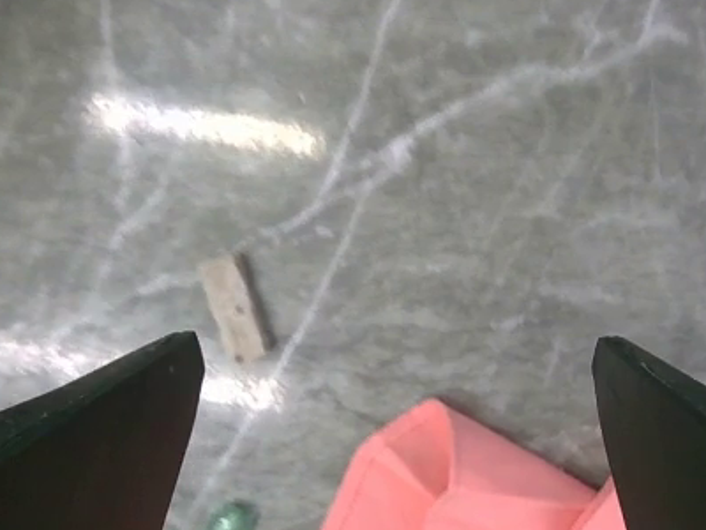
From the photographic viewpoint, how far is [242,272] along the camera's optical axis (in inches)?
14.44

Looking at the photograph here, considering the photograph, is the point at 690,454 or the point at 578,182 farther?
the point at 578,182

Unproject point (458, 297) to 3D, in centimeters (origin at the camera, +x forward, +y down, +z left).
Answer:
(35.2, 1.7, -5.4)

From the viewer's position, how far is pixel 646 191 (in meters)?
0.333

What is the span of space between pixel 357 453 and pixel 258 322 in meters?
0.086

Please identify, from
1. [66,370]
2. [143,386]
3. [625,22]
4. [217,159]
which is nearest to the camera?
[143,386]

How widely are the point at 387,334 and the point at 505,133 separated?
0.118 meters

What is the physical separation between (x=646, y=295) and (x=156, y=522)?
27.9 cm

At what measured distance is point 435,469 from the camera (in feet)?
1.149

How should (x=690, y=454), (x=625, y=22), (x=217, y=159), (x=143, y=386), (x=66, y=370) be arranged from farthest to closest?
(x=66, y=370) → (x=217, y=159) → (x=625, y=22) → (x=143, y=386) → (x=690, y=454)

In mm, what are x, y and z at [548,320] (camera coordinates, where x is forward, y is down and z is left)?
(347, 28, -100)

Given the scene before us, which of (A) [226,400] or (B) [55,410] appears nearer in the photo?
(B) [55,410]

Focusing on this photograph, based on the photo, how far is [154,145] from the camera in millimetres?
366

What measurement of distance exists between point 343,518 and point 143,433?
265 millimetres

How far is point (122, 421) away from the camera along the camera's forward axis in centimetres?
11.7

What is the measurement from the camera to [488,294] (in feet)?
1.149

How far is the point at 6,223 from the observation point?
15.03 inches

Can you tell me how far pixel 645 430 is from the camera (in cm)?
11.2

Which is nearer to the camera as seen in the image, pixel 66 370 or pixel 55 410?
pixel 55 410

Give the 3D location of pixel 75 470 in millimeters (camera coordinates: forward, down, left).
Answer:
(102, 29, 39)

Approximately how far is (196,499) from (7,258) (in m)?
0.163

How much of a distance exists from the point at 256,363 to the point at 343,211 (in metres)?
0.093

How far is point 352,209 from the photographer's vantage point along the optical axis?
1.165 feet
